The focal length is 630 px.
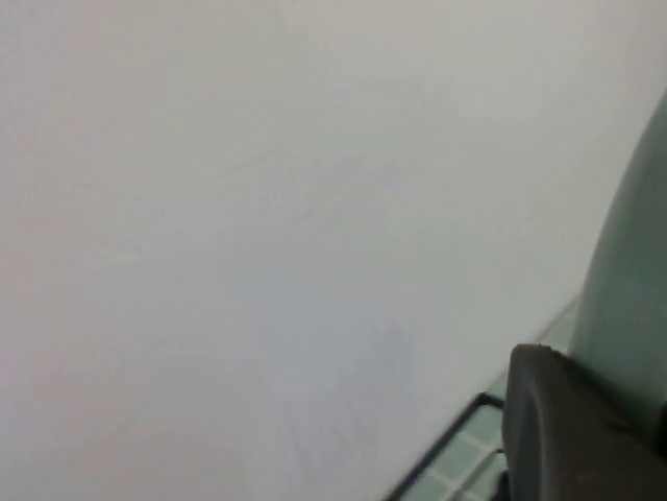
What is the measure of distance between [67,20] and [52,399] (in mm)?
213

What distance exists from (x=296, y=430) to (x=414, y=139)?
0.26 m

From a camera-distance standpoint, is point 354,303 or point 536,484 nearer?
point 536,484

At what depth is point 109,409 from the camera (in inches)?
15.88

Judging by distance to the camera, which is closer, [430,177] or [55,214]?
[55,214]

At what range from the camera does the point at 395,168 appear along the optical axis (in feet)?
1.67

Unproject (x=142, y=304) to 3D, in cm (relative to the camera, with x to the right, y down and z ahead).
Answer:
(-12.1, 3.0, 39.7)

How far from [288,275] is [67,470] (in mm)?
190

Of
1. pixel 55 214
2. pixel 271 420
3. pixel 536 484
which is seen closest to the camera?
pixel 536 484

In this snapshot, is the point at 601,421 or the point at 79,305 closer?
the point at 601,421

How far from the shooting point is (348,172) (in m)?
0.48

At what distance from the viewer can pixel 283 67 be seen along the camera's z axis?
0.41m

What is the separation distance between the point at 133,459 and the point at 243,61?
26.9cm

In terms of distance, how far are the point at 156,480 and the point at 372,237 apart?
0.787ft

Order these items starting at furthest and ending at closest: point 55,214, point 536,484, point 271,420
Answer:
point 271,420 → point 55,214 → point 536,484

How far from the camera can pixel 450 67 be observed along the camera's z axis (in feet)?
1.69

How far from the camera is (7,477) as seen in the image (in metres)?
0.37

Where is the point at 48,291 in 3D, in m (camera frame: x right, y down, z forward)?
(-0.161, 0.020, 0.357)

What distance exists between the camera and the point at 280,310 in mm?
471

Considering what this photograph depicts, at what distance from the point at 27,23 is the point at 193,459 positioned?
0.990 ft

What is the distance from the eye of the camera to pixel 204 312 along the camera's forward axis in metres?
0.43

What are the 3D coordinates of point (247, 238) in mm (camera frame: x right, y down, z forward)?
(-61, -12, 433)

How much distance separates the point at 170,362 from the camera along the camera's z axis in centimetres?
42.2
